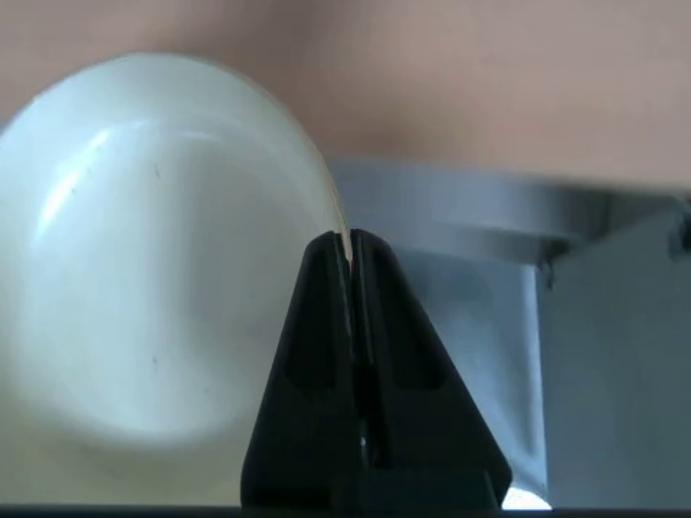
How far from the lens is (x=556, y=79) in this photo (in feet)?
0.76

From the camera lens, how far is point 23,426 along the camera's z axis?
0.16 metres

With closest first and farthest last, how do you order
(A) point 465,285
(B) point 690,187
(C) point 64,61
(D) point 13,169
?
(D) point 13,169
(B) point 690,187
(C) point 64,61
(A) point 465,285

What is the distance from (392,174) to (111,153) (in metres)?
0.14

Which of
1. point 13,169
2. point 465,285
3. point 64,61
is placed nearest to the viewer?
point 13,169

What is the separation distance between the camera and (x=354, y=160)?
0.827 ft

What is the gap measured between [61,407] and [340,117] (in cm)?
18.7

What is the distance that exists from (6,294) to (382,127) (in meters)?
0.19

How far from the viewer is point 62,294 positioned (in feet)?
0.56

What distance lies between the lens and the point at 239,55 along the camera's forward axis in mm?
267

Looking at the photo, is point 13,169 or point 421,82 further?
point 421,82

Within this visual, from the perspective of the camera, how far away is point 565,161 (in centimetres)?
23.1

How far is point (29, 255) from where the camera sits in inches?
6.75

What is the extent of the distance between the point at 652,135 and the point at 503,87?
6.9 centimetres

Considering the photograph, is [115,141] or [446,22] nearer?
[115,141]

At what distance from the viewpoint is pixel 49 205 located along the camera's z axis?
172mm

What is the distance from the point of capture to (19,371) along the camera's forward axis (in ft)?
0.54

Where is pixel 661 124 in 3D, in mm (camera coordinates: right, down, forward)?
(142, -61, 223)

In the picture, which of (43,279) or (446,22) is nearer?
(43,279)

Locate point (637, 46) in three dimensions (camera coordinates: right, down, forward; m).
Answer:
(0.132, -0.097, 0.225)

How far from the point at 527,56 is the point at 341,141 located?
3.87 inches

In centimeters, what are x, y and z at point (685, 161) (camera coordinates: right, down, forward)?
(15.1, -4.3, 22.1)

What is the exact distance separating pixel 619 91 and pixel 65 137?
238 mm
